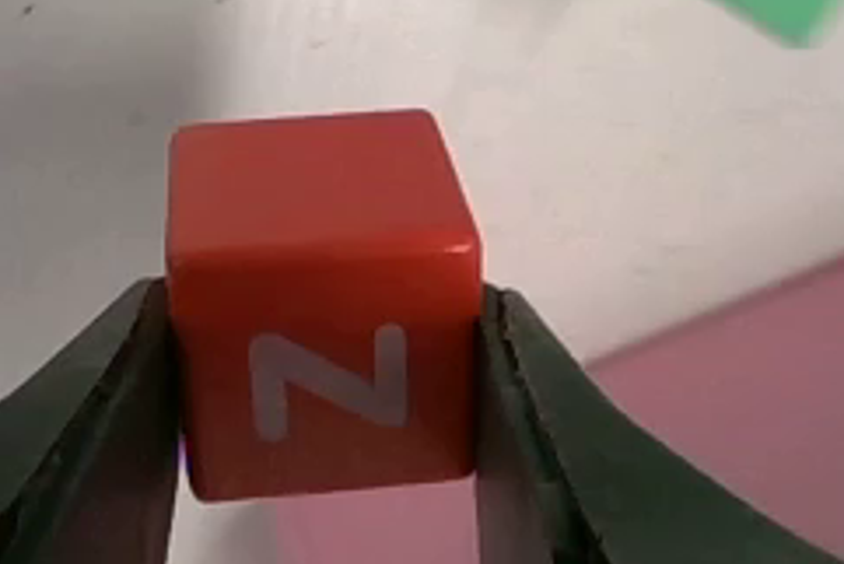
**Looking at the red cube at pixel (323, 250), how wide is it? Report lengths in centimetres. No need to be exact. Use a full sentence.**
A grasp on the red cube at pixel (323, 250) requires a jaw opening of about 3 centimetres.

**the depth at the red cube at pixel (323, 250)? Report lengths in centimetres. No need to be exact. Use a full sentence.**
From the viewpoint of this photo, the red cube at pixel (323, 250) is 13 centimetres away.

